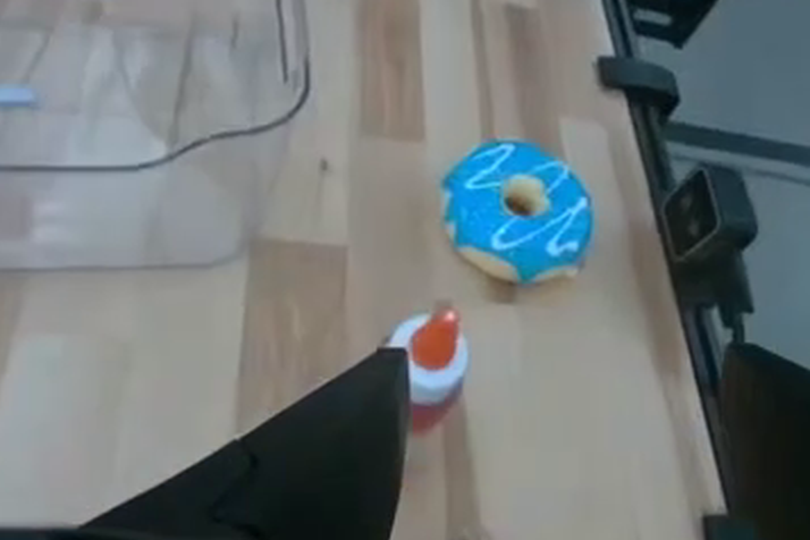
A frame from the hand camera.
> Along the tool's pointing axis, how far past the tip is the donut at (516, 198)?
Around 11.5in.
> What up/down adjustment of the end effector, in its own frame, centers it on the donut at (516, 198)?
Down by 2.2in.
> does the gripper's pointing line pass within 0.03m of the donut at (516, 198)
No.
